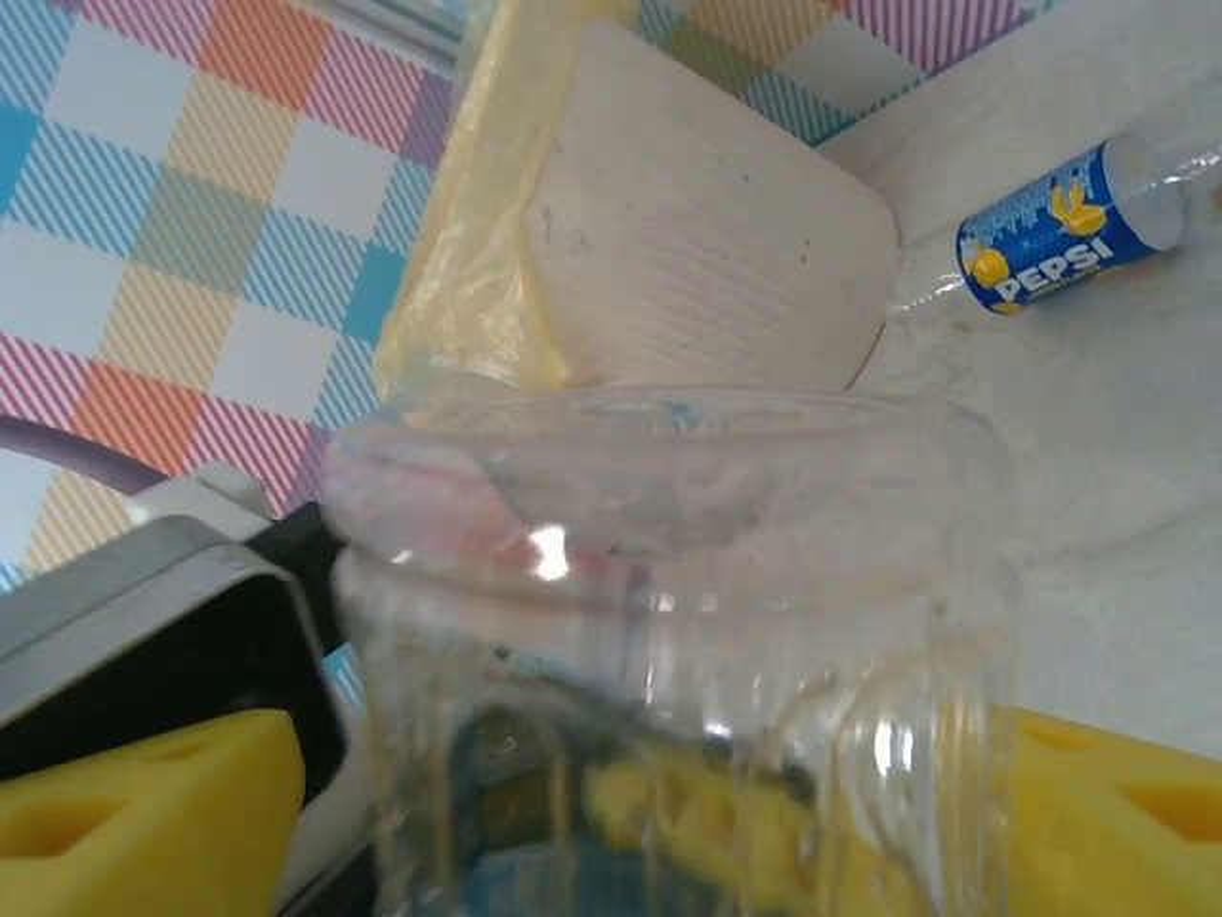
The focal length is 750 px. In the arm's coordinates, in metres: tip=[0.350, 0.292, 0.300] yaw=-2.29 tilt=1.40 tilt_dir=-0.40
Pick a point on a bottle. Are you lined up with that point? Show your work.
Bottle: pixel (1138, 195)
Going straight down, the gripper lands: right of the picture
Offset right in the picture ≈ 0.052 m, ignoring height (the point only appears left of the landing spot because of the viewpoint)
Offset up in the picture ≈ 0.259 m
Picture right, in the arm's axes = (cos(yaw), sin(yaw)) = (cos(-2.29), sin(-2.29)) = (-0.659, -0.752)
Picture up, in the arm's axes = (-sin(yaw), cos(yaw)) = (0.752, -0.659)
Move = offset right × picture right + offset up × picture up = 0.052 × (-0.659, -0.752) + 0.259 × (0.752, -0.659) = (0.161, -0.210) m
Target = tip + move = (0.350, 0.292) + (0.161, -0.210) = (0.511, 0.082) m
Length of the move = √(0.161² + (-0.210)²) = 0.265 m
Lined up (within 0.02 m)? 0.265 ≥ 0.02, so no
